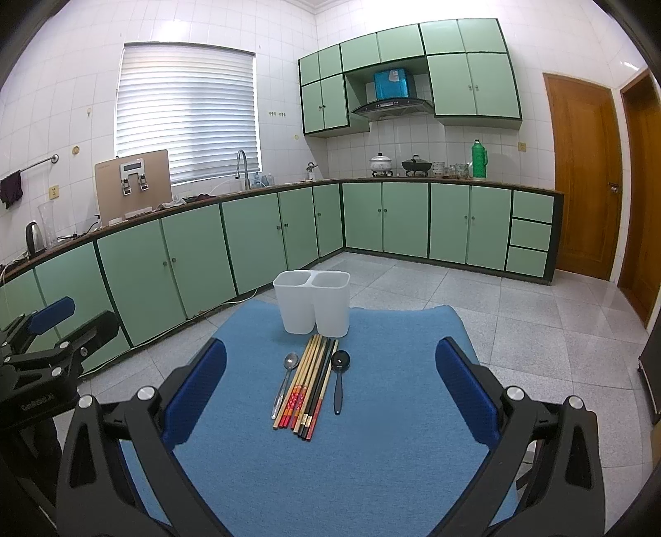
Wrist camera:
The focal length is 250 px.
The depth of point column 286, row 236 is 2.0 metres.
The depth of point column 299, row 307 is 0.5 metres.
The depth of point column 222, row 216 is 1.6 metres.
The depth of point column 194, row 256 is 1.4 metres.
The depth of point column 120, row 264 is 1.1 metres.
